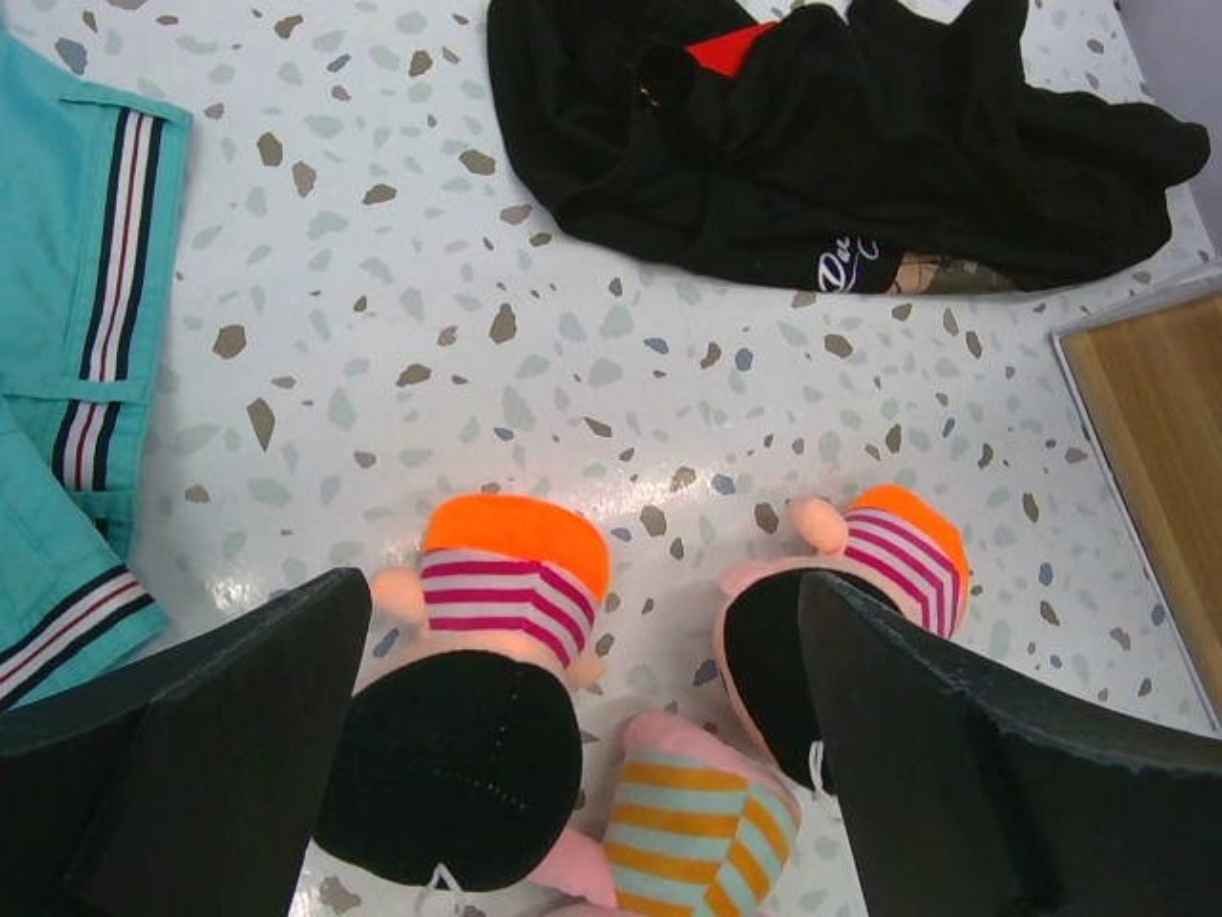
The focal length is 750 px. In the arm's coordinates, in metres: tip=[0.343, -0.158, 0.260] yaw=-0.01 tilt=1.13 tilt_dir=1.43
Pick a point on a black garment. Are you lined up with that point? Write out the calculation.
Black garment: at (884, 134)
Going straight down, the gripper lands at: (484, 629)
Error right in the image ≈ 0.227 m
Error up in the image ≈ 0.299 m
Image right, in the arm's axes = (cos(yaw), sin(yaw)) = (cos(-0.01), sin(-0.01)) = (1.000, -0.010)
Image up, in the arm's axes = (-sin(yaw), cos(yaw)) = (0.010, 1.000)
Move = error right · image right + error up · image up = 0.227 · (1.000, -0.010) + 0.299 · (0.010, 1.000) = (0.230, 0.297) m
Goal = tip + move = (0.343, -0.158) + (0.230, 0.297) = (0.573, 0.139) m
Distance to move = √(0.230² + 0.297²) = 0.376 m
Lined up (within 0.02 m)? 0.376 ≥ 0.02, so no
